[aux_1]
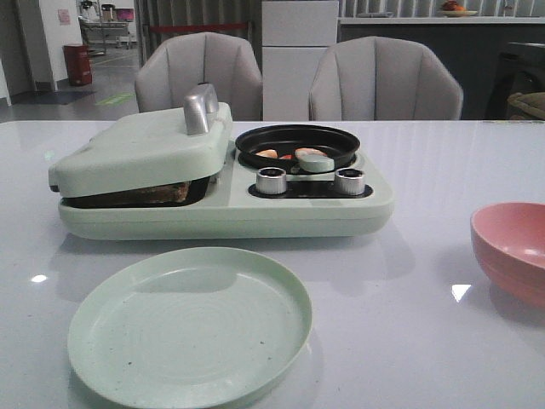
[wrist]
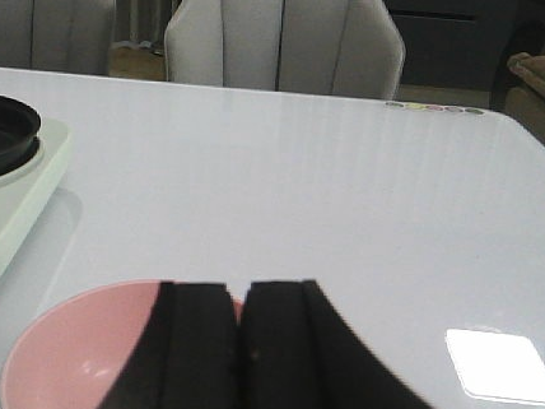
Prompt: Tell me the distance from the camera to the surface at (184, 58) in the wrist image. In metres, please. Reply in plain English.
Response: The depth is 1.225 m.

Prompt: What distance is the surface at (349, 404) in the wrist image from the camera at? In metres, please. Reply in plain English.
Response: 0.080 m from the camera.

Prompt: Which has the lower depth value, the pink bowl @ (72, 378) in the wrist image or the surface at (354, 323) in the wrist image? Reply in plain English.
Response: The pink bowl @ (72, 378) in the wrist image is the nearer one.

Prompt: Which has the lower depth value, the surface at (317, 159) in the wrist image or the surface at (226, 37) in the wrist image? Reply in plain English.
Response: It's the surface at (317, 159) in the wrist image.

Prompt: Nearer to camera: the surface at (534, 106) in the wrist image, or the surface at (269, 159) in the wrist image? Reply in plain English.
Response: The surface at (269, 159) in the wrist image is the nearer one.

